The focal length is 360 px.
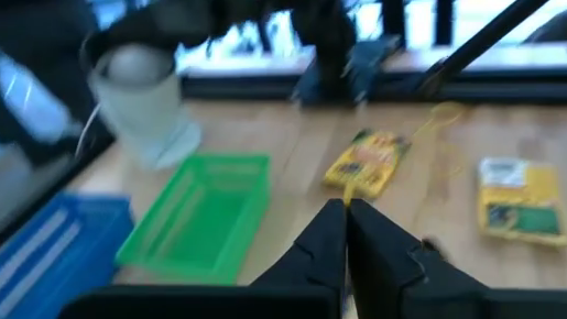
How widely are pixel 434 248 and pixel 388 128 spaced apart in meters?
0.22

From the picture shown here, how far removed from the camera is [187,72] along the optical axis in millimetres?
759

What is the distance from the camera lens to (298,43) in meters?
0.50

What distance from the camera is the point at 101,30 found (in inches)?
17.61

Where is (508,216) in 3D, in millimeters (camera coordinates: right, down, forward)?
(216, 55, 327)

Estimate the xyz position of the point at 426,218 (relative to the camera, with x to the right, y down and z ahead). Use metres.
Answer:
(0.150, 0.061, 0.362)

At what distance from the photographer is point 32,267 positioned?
1.376 ft

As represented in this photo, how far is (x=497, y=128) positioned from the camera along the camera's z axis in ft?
1.44

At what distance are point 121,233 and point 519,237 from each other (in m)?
0.41

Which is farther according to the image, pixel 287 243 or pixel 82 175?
pixel 82 175

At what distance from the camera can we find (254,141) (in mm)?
545

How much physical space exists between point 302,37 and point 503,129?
0.29 metres

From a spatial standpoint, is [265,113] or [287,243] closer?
[287,243]

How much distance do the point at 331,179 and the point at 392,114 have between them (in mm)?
159

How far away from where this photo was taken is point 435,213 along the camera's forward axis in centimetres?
36.4

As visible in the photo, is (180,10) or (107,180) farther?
(107,180)

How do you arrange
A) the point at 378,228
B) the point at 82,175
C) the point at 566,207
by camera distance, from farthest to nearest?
the point at 82,175
the point at 566,207
the point at 378,228

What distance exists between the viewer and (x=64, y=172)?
0.57 m

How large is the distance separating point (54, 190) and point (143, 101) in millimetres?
228

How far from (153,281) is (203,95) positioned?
1.244 ft

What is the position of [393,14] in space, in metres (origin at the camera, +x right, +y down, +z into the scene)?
(0.275, -0.361, 0.861)

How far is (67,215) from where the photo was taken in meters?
0.46

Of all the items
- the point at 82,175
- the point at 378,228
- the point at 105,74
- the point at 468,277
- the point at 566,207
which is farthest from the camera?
the point at 82,175
